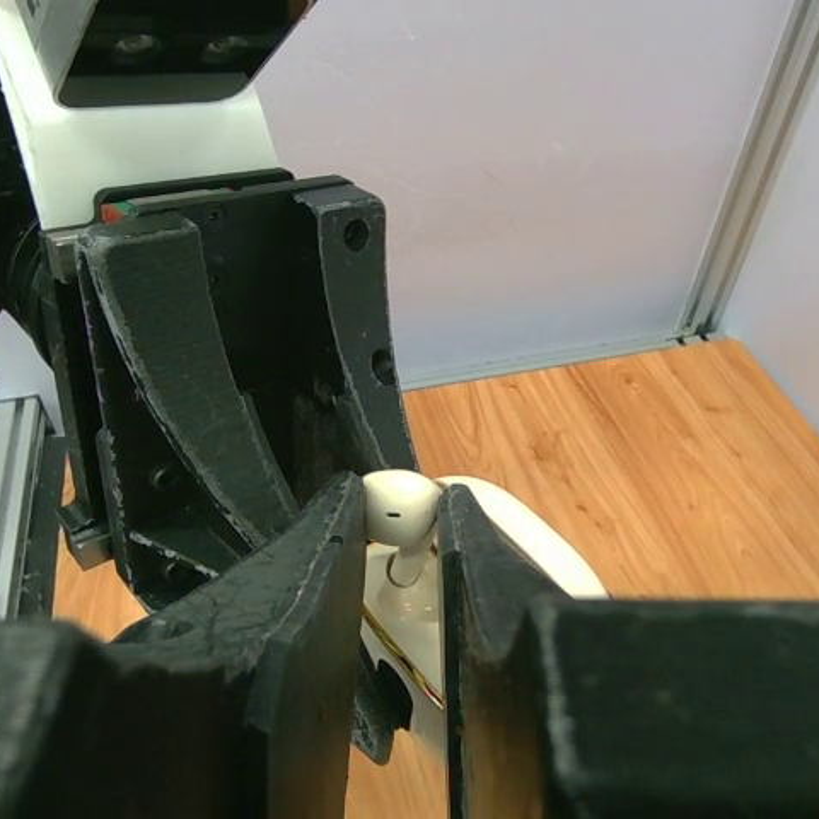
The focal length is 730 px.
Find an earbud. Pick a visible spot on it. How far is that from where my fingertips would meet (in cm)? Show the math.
Where the fingertips would meet: pixel (401, 494), depth ≈ 14.9 cm
Earbud: pixel (405, 495), depth ≈ 14.0 cm
Forward = object depth − fingertip depth = 14.0 − 14.9 = -0.9 cm
Right of the fingertips ≈ 0.1 cm
Down from the fingertips ≈ -0.1 cm
Total distance = √(forward² + right² + down²) = √((-0.9)² + 0.1² + (-0.1)²) = 0.9 cm
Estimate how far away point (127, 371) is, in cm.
15.5
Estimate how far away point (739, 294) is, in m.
0.814
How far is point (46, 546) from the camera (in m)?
0.604
